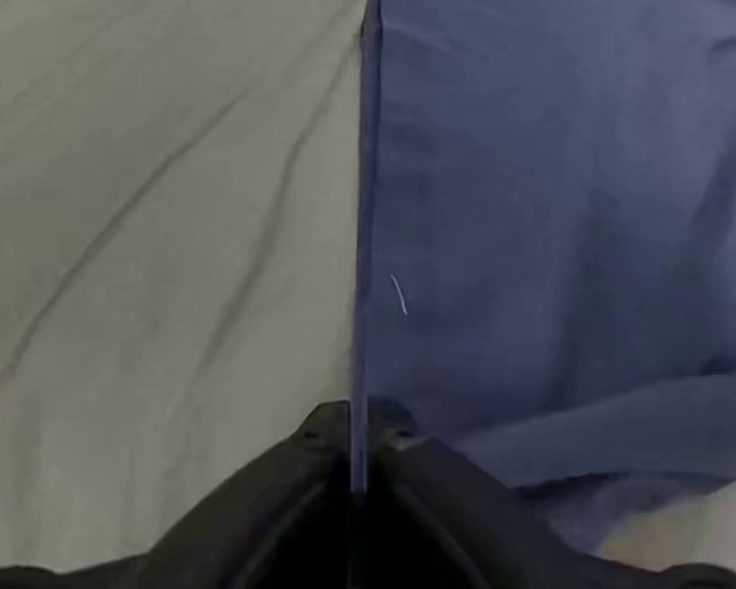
Looking at this photo, what's the depth of the spot at (475, 188), in m? Just the number. -> 0.177
What depth would a depth sensor at the camera report for the spot at (422, 291), in m? Just the number. -> 0.157
Is the spot at (36, 527) nearer than 0.07 metres to the camera or not? -> No.
I'd like the distance from the camera to the spot at (278, 205). Give it in m. Just the number. -> 0.164
Calculate the distance from the spot at (278, 205) to the spot at (585, 172). Give it in m. Just the number. -> 0.126
